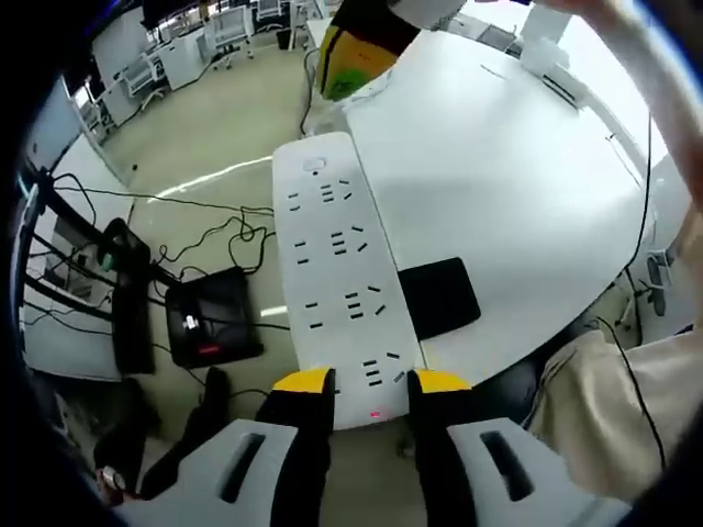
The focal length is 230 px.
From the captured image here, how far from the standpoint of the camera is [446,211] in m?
0.186

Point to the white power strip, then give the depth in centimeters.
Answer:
[335, 280], 14.3 centimeters

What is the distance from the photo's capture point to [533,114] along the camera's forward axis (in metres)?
0.335

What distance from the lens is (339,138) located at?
0.608 feet

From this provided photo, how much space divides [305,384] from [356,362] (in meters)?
0.046

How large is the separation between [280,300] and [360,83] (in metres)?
0.895

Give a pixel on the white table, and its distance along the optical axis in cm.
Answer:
(516, 187), 21.4 cm

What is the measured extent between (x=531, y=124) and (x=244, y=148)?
4.774 ft

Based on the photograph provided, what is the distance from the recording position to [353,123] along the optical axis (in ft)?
0.719

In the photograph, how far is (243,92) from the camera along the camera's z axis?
1.449 metres

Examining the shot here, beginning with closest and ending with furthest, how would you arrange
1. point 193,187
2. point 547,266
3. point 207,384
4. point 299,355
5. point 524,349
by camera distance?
point 299,355
point 524,349
point 547,266
point 207,384
point 193,187

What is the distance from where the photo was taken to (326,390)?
89mm

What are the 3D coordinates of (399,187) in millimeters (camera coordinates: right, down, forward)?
(27, -65, 190)

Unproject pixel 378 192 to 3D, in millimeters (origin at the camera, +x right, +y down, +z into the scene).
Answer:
(9, -58, 185)

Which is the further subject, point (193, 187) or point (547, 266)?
point (193, 187)

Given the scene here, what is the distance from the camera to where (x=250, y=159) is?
3.714 ft

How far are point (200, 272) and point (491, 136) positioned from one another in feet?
3.777

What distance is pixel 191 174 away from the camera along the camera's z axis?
106.5cm

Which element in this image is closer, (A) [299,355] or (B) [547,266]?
(A) [299,355]
